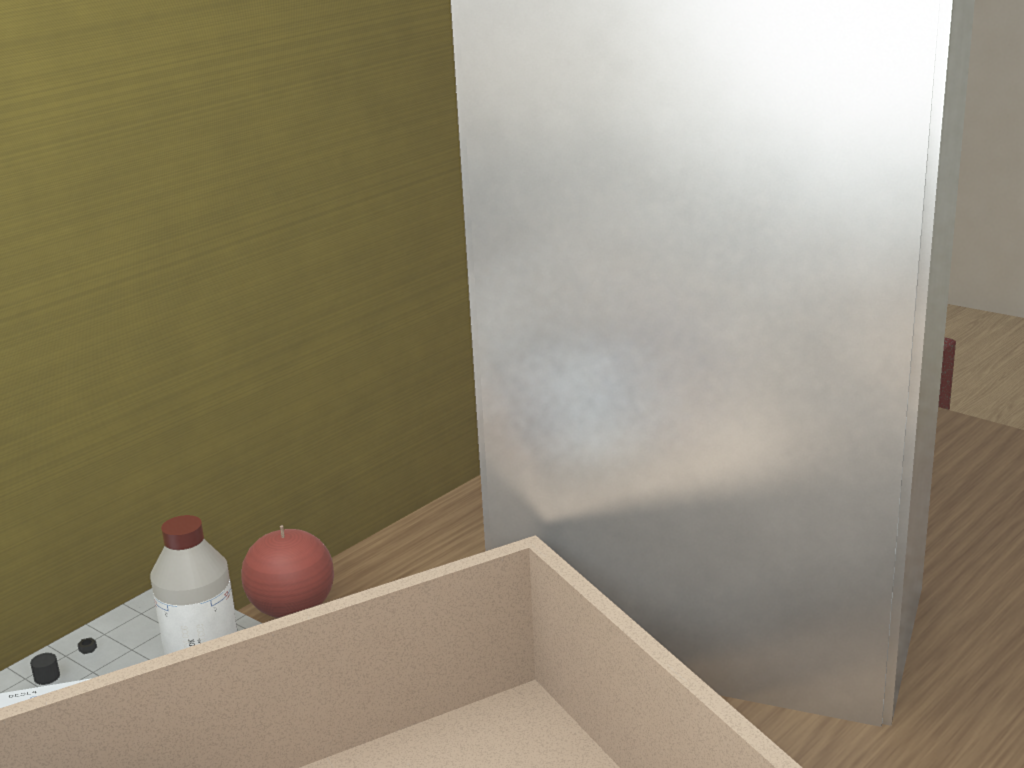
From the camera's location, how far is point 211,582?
1034 millimetres

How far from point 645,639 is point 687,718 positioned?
0.203 ft

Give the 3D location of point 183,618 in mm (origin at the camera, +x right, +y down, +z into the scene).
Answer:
(-248, 177, 1036)

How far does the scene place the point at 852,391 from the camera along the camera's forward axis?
891 millimetres

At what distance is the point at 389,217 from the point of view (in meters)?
1.674

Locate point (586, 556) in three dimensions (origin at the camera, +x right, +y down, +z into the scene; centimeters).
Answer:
(5.5, 12.8, 102.1)

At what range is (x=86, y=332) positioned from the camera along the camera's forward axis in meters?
1.392

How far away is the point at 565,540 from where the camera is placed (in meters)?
1.023

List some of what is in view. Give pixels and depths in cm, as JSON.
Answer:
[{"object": "cap", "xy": [45, 668], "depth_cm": 107.2}]

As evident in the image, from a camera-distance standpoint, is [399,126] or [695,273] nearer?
[695,273]

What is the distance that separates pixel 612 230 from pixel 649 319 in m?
0.066

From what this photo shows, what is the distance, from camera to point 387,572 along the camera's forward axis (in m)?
1.206

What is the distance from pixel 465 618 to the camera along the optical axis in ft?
3.270

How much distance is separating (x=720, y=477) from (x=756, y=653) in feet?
0.471

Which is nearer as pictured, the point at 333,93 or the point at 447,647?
the point at 447,647

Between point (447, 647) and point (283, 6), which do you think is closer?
point (447, 647)

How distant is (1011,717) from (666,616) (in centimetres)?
25.6

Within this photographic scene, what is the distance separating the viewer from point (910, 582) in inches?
39.54
